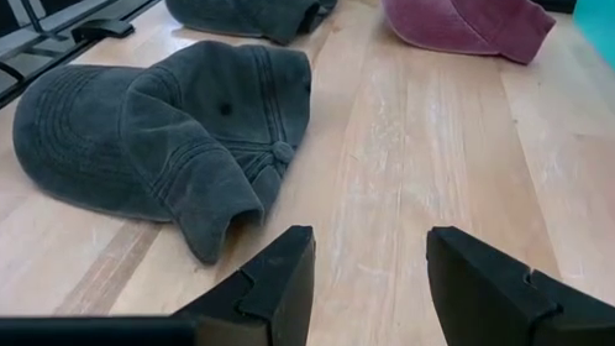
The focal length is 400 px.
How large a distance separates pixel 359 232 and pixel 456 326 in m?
0.160

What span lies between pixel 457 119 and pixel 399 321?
20.1 cm

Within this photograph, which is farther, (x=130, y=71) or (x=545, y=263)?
(x=130, y=71)

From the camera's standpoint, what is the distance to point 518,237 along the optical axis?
0.796ft

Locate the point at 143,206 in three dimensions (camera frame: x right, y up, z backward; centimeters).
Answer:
(-9.8, -2.0, -24.9)

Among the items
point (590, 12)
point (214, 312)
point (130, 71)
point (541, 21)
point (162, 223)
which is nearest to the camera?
point (214, 312)

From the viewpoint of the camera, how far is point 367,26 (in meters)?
0.486

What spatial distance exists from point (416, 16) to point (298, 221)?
0.982ft

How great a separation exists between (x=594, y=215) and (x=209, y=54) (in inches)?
11.46

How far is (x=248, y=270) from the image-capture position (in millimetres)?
77

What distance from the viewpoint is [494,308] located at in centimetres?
7.0

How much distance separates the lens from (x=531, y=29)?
1.303 ft

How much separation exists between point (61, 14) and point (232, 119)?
2828 millimetres

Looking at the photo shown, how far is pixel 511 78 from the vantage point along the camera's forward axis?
0.398 meters

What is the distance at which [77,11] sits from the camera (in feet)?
8.613

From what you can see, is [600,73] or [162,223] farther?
[600,73]

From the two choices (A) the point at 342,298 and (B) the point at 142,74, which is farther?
(B) the point at 142,74

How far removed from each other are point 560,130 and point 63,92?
1.259ft

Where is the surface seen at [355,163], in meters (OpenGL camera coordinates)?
(0.035, 0.007, -0.295)

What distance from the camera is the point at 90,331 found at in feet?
0.123

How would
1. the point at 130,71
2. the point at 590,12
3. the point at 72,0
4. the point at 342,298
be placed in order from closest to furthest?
1. the point at 342,298
2. the point at 130,71
3. the point at 590,12
4. the point at 72,0

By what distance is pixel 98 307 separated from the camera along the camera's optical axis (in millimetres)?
209

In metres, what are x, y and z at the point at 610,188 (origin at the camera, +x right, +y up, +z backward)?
(0.219, -0.011, -0.277)
